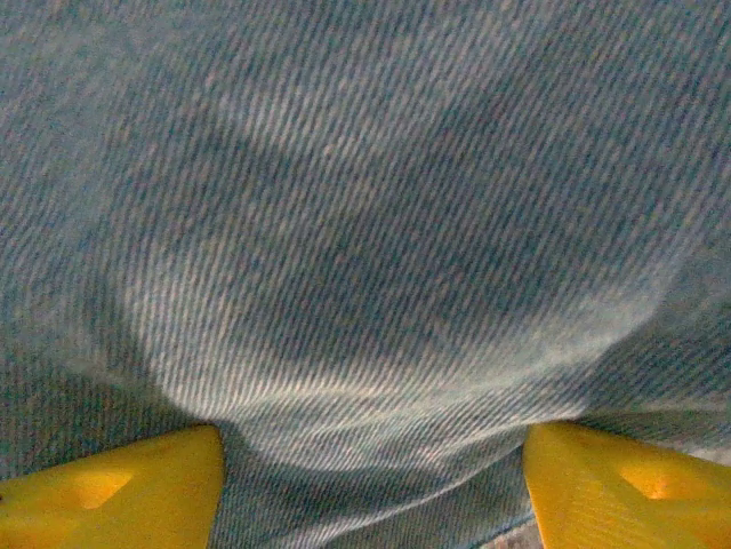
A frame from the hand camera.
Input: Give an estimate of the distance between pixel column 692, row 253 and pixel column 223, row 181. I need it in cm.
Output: Roughly 7.2 cm.
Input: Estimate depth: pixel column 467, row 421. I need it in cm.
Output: Estimated at 8.4 cm.
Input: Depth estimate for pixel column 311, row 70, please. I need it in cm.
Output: 6.4 cm from the camera.
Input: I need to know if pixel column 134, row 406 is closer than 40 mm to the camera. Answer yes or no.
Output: no
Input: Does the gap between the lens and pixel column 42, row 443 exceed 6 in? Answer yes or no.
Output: no
